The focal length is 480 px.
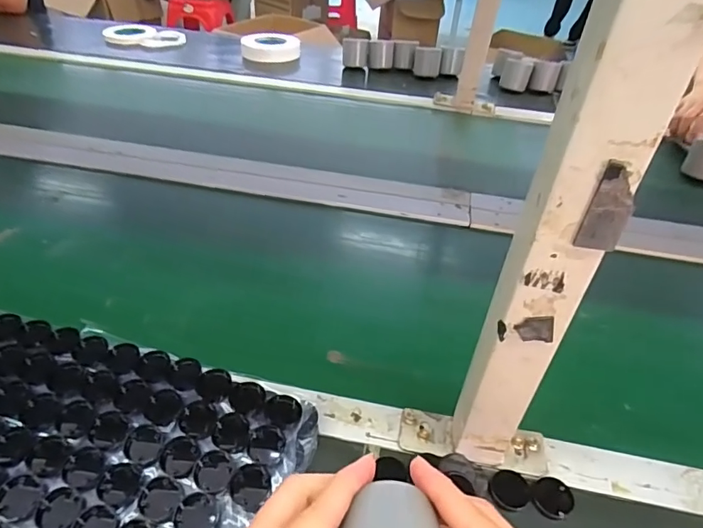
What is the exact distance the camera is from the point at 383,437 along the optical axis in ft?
1.351

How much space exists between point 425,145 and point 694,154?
0.428 metres

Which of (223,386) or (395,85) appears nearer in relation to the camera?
(223,386)

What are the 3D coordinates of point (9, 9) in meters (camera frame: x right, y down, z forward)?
(-0.894, -0.666, 1.246)

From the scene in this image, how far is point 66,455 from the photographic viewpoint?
0.368 m

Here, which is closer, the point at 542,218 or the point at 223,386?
the point at 542,218

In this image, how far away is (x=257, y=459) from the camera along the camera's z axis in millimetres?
366

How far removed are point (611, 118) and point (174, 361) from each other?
37.8 centimetres

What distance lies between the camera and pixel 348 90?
41.94 inches

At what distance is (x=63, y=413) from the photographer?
390 millimetres

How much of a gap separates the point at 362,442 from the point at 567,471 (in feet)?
0.555

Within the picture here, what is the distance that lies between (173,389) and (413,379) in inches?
8.84

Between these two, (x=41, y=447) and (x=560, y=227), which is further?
(x=41, y=447)

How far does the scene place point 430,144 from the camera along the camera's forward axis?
87.0 centimetres

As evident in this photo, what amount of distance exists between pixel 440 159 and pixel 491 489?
0.561m

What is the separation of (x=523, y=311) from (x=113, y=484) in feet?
1.044

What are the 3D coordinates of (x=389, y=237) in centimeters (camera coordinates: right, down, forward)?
(4.9, -3.5, 63.0)

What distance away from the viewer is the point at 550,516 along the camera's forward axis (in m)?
0.366

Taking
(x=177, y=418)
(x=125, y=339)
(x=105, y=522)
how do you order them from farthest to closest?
(x=125, y=339), (x=177, y=418), (x=105, y=522)

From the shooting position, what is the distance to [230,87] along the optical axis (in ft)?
3.454

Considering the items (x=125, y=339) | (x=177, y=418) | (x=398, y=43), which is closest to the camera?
(x=177, y=418)

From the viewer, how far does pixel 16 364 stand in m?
0.421

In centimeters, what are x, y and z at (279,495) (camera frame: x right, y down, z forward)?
(-3.9, 12.6, 26.2)
